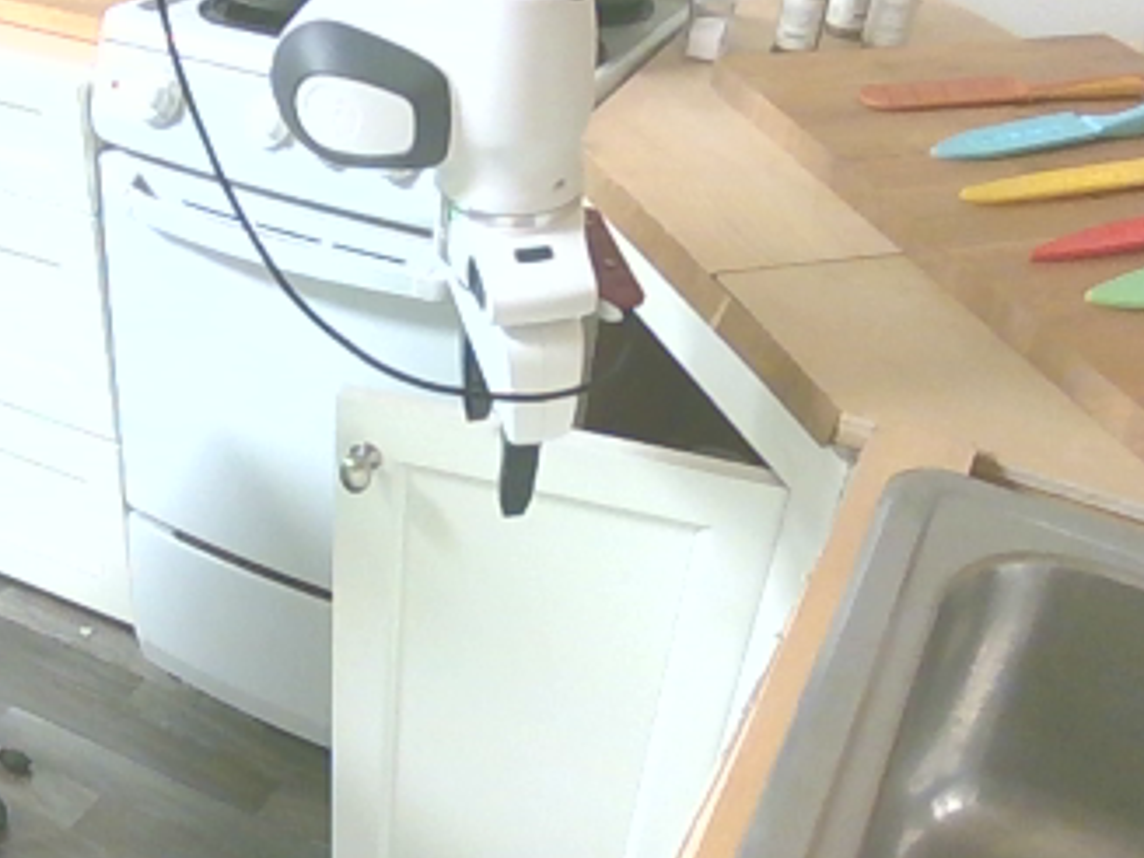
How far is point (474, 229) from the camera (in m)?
0.78
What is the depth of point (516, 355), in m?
0.77
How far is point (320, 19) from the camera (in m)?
0.73
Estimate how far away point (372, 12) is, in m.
0.73
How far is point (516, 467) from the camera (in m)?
0.88
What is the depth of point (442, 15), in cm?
71.2
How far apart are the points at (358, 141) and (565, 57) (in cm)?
12.0
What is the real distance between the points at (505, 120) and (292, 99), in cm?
11.8
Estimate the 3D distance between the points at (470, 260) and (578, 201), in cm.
7.1
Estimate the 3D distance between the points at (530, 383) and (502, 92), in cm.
15.9
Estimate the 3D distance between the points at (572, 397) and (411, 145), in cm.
16.8
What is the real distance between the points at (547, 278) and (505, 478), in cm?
16.8
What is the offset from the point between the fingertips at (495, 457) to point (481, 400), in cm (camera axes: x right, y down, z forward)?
-0.9, -4.0, 1.6
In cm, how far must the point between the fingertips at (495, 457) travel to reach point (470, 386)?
5.2
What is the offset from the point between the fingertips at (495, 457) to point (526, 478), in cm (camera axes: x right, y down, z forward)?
1.6, 1.6, -5.4
